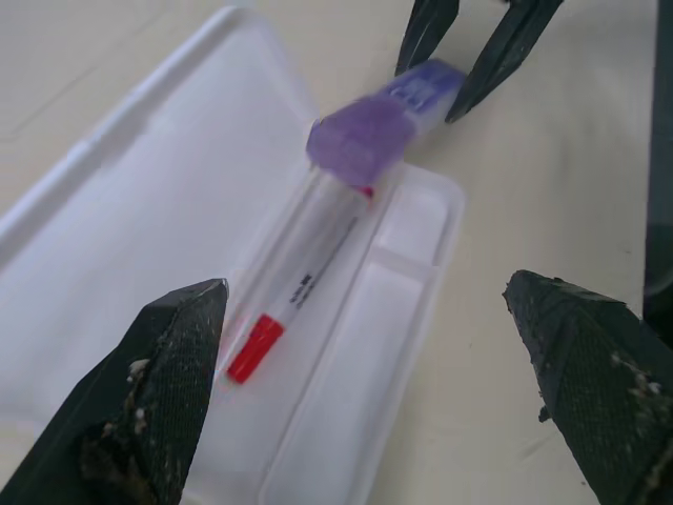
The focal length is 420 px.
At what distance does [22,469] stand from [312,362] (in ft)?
0.490

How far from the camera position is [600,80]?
0.318 m

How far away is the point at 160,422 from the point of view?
6.5cm

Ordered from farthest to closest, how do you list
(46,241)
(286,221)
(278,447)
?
(286,221), (278,447), (46,241)

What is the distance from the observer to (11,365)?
0.136m

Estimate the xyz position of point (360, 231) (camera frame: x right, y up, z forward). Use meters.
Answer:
(0.013, 0.013, 0.235)

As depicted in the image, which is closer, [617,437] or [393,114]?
[617,437]

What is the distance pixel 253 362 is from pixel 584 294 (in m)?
0.147

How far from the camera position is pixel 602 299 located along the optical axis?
0.253ft

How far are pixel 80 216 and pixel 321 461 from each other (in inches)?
5.46

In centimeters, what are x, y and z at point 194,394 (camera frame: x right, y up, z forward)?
(-2.7, -2.7, 7.9)

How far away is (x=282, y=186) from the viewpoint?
0.228 m

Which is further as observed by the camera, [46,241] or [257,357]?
[257,357]

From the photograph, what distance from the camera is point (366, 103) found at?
6.85 inches

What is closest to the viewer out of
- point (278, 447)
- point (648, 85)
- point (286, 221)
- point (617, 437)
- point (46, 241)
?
point (617, 437)

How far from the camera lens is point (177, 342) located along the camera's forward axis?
7.2 centimetres

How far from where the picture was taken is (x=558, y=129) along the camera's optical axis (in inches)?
11.32

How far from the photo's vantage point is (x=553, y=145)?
11.03 inches

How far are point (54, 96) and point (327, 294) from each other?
0.791ft

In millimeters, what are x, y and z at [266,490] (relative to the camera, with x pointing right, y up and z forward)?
(-29, -100, 173)

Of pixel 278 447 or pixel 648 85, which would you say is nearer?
pixel 278 447

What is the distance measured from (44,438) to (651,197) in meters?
0.330

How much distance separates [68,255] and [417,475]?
16.7 centimetres
